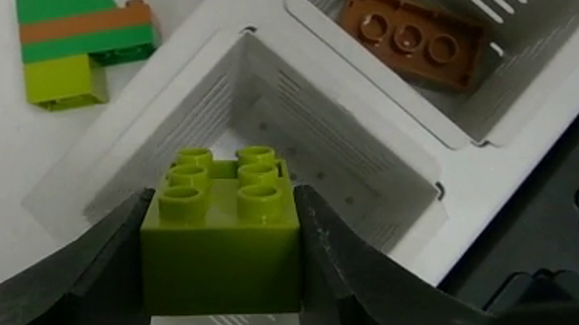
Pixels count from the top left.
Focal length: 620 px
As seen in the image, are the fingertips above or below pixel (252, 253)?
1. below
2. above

2. above

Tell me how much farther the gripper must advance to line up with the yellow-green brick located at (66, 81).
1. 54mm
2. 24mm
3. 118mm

3. 118mm

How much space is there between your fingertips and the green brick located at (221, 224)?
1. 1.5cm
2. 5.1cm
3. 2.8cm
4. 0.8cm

3. 2.8cm

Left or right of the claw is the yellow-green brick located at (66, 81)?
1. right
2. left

2. left

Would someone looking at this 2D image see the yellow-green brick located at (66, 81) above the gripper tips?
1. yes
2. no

1. yes

